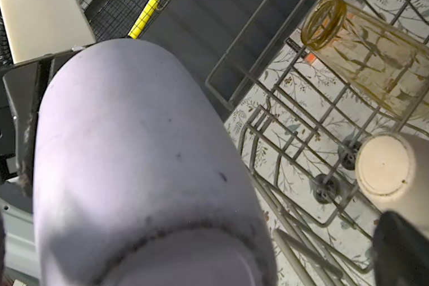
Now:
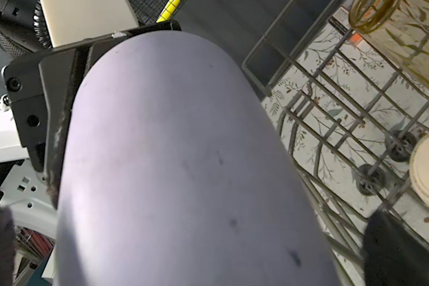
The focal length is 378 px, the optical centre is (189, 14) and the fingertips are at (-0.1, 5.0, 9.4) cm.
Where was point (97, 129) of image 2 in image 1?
[68, 113]
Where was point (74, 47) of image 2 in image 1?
[36, 61]
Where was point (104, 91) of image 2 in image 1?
[72, 85]
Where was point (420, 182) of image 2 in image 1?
[364, 181]
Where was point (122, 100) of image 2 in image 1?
[88, 89]
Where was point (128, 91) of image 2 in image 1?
[93, 82]
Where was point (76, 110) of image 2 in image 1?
[44, 107]
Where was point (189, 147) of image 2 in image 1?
[145, 112]
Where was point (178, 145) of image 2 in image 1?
[137, 112]
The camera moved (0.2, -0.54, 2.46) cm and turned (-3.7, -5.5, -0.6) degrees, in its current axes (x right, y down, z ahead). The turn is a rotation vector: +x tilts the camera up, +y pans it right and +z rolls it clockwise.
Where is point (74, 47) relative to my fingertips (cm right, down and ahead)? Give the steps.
Same point in image 1: (36, 61)
Lens distortion: small
Without the rotation = (36, 61) rotated by (3.7, 5.5, 0.6) degrees = (77, 34)
Parallax in y = 34 - 47 = -13 px
Pixels from centre = 34 - 14 = 20 px
Depth = (focal length · move down - pixels from centre · move ahead) / parallax = (378 · (-0.54) - 20 · 2.46) / (-13) = (-204.12 - 49.2) / (-13) = -253.32 / (-13) = 19.5 cm
Right of the camera = (x - centre x) · depth / focal length = (74 - 189) · 19.5 / 378 = -5.9 cm
Down from the camera = (y - centre y) · depth / focal length = (47 - 14) · 19.5 / 378 = 1.7 cm
From the fingertips = (right, down, depth) - fingertips = (-5.9, 1.7, 19.5) - (-0.1, 5.0, 9.4) = (-5.8, -3.3, 10.1) cm
Between the fingers? no
